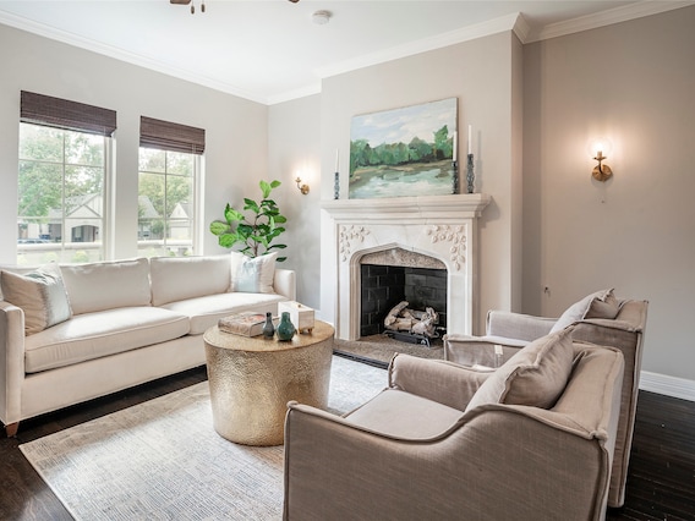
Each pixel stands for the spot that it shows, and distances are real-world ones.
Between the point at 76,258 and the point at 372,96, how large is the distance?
10.5 feet

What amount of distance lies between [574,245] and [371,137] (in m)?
2.04

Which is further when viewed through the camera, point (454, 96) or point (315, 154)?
point (315, 154)

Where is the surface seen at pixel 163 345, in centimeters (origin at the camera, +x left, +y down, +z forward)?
(139, 64, 309)

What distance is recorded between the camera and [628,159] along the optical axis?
3270 mm

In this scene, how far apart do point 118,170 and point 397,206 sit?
2686mm

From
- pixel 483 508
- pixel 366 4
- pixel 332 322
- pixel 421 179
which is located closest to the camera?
pixel 483 508

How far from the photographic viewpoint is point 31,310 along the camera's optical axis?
8.41 ft

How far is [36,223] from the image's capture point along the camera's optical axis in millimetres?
3505

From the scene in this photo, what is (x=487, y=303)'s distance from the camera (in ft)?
11.8

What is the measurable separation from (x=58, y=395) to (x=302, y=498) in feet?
6.79

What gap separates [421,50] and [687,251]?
8.66ft

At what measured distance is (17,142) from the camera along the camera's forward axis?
3304 mm

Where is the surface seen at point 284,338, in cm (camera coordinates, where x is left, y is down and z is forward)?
(36, 45, 239)

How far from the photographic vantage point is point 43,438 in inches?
89.9

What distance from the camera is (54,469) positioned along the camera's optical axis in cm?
200

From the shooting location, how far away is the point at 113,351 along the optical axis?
9.11 feet

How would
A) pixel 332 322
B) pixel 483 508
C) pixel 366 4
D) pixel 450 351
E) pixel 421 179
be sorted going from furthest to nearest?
pixel 332 322, pixel 421 179, pixel 366 4, pixel 450 351, pixel 483 508

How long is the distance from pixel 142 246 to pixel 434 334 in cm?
313

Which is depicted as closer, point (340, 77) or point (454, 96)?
point (454, 96)

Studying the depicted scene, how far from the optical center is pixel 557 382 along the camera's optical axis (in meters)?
1.17

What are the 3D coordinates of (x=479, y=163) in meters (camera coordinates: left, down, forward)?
(-1.11, -0.82, 3.59)

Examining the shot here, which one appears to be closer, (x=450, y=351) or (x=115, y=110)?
(x=450, y=351)
